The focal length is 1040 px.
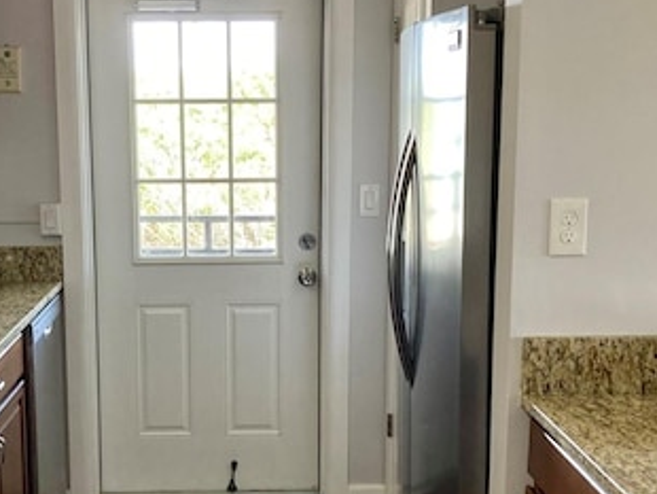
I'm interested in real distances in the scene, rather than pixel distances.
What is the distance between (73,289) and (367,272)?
107 centimetres

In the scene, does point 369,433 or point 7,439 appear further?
point 369,433

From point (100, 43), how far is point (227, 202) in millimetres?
732

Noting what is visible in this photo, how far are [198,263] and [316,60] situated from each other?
86 cm

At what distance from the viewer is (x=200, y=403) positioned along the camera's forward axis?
398 centimetres

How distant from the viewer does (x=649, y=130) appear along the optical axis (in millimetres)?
2204

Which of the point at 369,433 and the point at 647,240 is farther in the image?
the point at 369,433

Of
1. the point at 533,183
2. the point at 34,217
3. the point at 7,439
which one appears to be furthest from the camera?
the point at 34,217

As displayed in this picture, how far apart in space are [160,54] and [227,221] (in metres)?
0.65

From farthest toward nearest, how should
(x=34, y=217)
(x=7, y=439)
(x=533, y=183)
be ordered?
(x=34, y=217)
(x=7, y=439)
(x=533, y=183)

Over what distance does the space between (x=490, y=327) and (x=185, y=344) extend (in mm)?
1847

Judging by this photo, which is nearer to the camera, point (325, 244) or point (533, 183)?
point (533, 183)

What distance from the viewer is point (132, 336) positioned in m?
3.93

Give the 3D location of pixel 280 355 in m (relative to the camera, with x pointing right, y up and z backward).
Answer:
(-0.18, -0.41, -3.97)

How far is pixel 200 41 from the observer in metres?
3.81

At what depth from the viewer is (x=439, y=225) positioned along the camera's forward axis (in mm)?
2486

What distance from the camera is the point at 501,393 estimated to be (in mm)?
2291

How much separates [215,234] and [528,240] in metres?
1.88

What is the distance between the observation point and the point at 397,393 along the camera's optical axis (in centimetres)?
368

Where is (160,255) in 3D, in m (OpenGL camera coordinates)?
(-0.63, -0.03, -3.88)

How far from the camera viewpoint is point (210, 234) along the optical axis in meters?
3.90

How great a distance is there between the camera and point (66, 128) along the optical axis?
3.67 metres

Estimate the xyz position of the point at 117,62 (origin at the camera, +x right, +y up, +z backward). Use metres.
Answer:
(-0.76, 0.67, -3.78)
